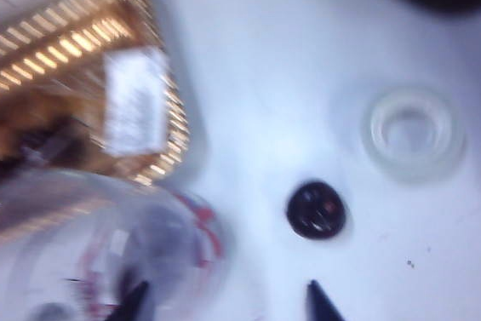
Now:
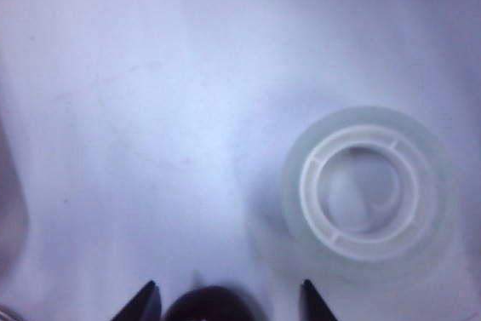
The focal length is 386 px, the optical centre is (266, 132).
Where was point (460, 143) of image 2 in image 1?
[472, 110]
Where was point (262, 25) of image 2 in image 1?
[352, 40]
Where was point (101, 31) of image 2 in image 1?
[258, 44]
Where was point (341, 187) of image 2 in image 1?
[396, 134]
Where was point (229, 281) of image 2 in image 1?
[326, 184]
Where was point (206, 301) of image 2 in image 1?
[316, 186]
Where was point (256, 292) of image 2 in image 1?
[342, 191]
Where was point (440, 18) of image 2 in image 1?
[462, 36]
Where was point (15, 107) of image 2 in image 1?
[209, 85]
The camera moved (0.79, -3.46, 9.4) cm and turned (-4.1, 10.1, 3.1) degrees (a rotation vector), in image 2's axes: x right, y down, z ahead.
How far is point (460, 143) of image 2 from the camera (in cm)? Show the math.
In image 1: (472, 110)
Lens distortion: small
Corrected for the turn = (472, 110) rotated by (4.1, -10.1, -3.1) degrees = (390, 76)
Parallax in x = 390 - 460 = -70 px
Pixels from centre = 390 - 266 = 124 px
Depth = (focal length * move right - pixels from centre * move ahead) / parallax = (386 * 0.79 - 124 * 9.4) / (-70) = (304.94 - 1165.6) / (-70) = -860.66 / (-70) = 12.3 cm
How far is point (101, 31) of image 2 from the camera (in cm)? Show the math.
In image 1: (258, 44)
Lens distortion: small
Corrected for the turn = (258, 44) rotated by (4.1, -10.1, -3.1) degrees = (182, 15)
Parallax in x = 182 - 101 = 81 px
Pixels from centre = 182 - 266 = -84 px
Depth = (focal length * move right - pixels from centre * move ahead) / parallax = (386 * 0.79 - (-84) * 9.4) / 81 = (304.94 - (-789.6)) / 81 = 1094.54 / 81 = 13.5 cm
